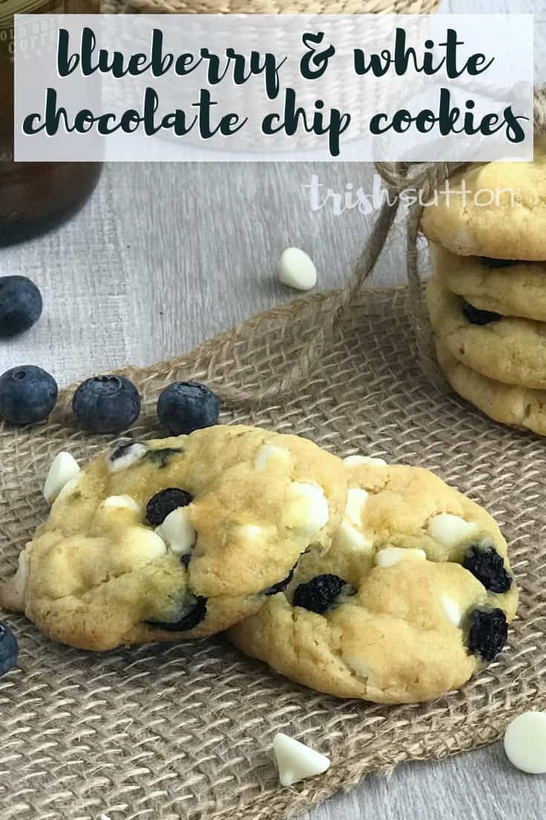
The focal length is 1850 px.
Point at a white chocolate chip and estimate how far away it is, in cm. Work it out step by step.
Pixel: (297, 760)
Edge pixels: (274, 748), (322, 773)
Span in pixels = √((322 - 274)² + (773 - 748)²) = 54 px
Physical span ≈ 1.1 cm
Depth = focal length × physical span / span in pixels = 1850 × 1.1 / 54 = 37.7 cm
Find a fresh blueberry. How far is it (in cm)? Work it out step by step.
Pixel: (106, 403)
Edge pixels: (72, 406), (139, 401)
Span in pixels = √((139 - 72)² + (406 - 401)²) = 67 px
Physical span ≈ 1.7 cm
Depth = focal length × physical span / span in pixels = 1850 × 1.7 / 67 = 46.9 cm
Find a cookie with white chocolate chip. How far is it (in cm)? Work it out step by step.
Pixel: (392, 594)
Edge pixels: (281, 672), (492, 523)
Span in pixels = √((492 - 281)² + (672 - 523)²) = 258 px
Physical span ≈ 5.4 cm
Depth = focal length × physical span / span in pixels = 1850 × 5.4 / 258 = 38.7 cm
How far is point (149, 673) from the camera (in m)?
0.390
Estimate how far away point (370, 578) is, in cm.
38.5
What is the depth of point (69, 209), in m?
0.558
